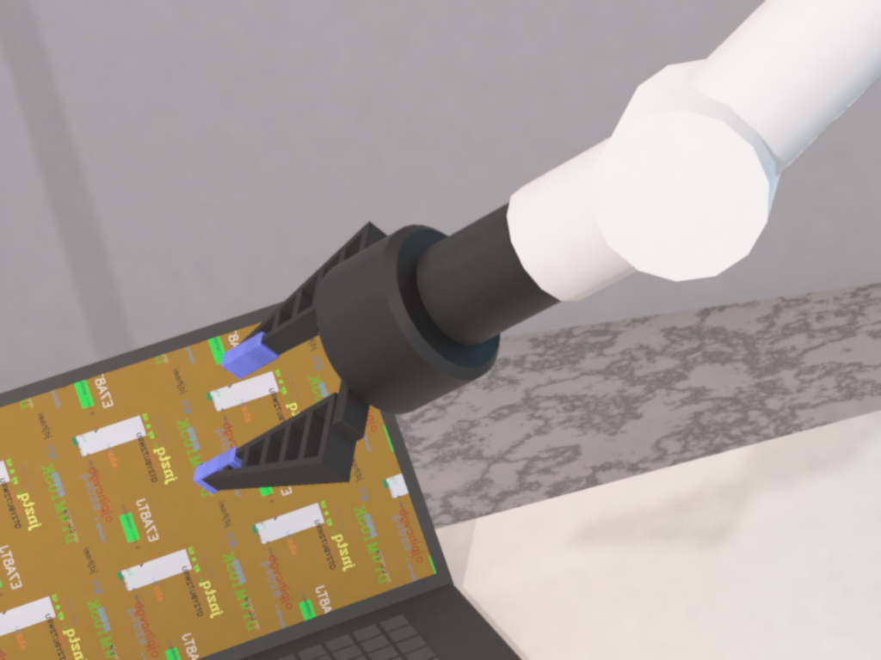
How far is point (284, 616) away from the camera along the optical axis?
1491 mm

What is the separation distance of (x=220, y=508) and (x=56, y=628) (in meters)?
0.131

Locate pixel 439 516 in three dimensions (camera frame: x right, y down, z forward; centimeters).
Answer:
(-0.2, 28.9, 351.3)

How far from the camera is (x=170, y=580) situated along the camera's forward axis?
1.480 meters

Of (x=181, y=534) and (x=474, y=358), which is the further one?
(x=181, y=534)

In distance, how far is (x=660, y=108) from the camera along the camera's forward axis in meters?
0.807

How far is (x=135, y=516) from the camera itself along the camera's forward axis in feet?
4.859

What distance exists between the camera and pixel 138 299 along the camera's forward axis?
4.381 metres

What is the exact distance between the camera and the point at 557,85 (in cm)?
403.2

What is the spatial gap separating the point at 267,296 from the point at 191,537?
2.842 m

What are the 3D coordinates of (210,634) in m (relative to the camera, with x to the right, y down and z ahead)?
(-0.150, 0.198, 1.480)

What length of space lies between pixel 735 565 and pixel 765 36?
70.3 cm

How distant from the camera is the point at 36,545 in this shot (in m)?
1.466

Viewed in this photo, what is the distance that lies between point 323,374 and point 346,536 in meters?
0.109

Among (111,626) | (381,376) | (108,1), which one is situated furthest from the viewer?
(108,1)

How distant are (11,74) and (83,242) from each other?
0.348m

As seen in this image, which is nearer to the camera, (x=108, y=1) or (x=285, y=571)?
(x=285, y=571)

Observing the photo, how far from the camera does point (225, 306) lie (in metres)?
4.344

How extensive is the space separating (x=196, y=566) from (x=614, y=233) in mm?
724

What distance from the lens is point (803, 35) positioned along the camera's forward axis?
0.811 meters

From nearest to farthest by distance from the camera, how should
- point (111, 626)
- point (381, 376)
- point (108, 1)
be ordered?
point (381, 376), point (111, 626), point (108, 1)

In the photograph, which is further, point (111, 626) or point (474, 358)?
point (111, 626)

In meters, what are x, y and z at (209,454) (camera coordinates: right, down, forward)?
(-0.152, 0.082, 1.496)
